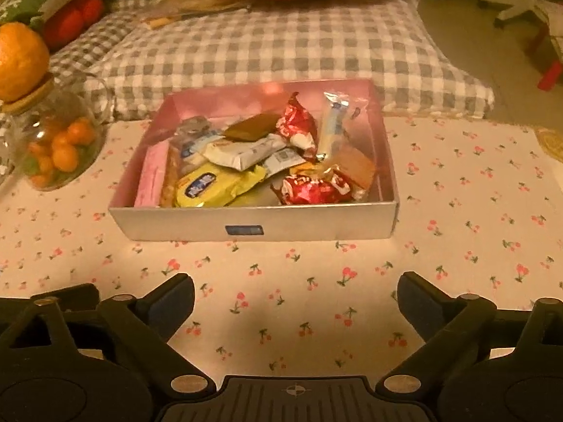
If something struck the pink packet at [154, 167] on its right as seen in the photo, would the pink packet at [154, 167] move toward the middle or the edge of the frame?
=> the edge
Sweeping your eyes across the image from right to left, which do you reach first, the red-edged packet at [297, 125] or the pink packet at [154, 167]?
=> the red-edged packet
